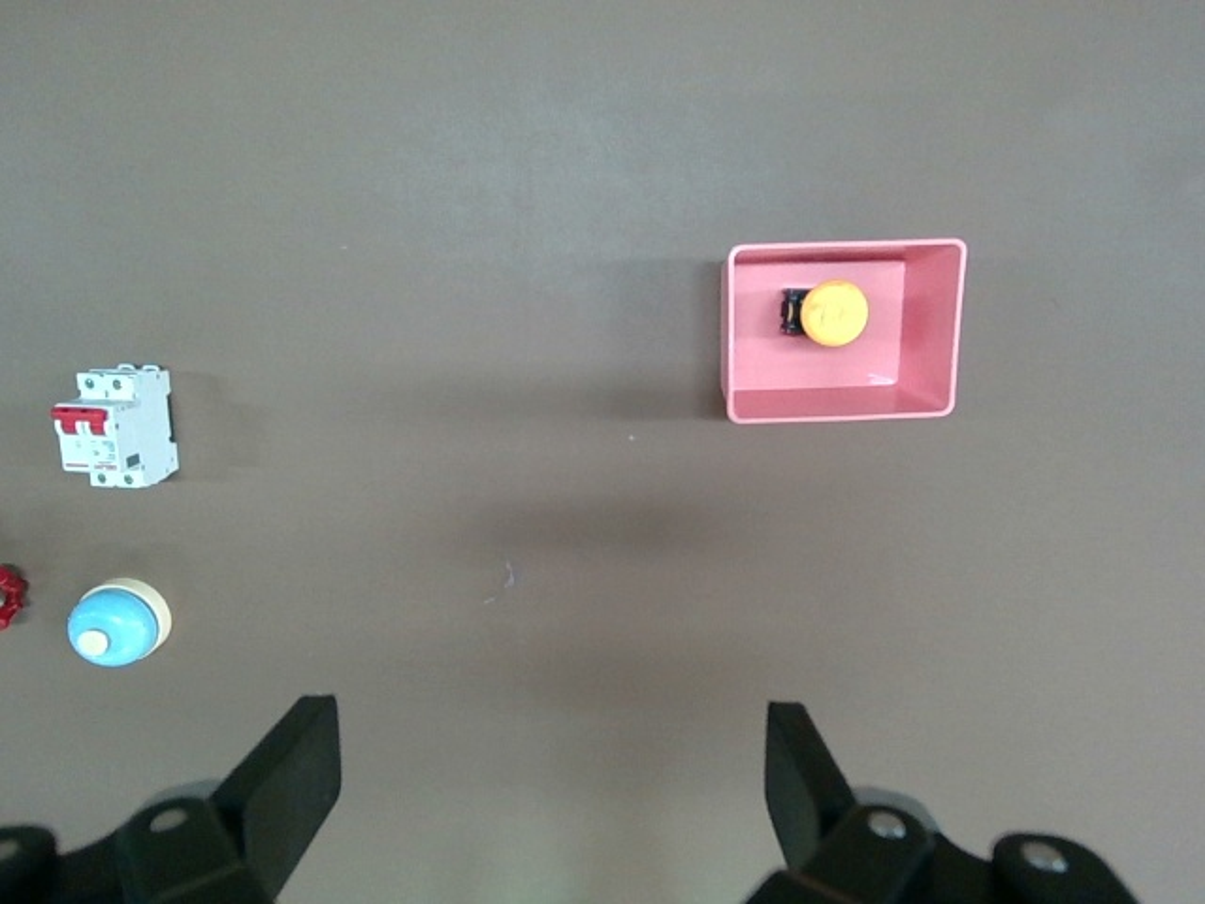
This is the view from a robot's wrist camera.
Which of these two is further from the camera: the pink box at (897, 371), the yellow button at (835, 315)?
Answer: Farther: the pink box
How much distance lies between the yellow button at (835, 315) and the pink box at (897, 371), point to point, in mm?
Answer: It comes to 113 millimetres.
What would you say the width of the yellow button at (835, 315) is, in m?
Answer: I'd put it at 0.038 metres.
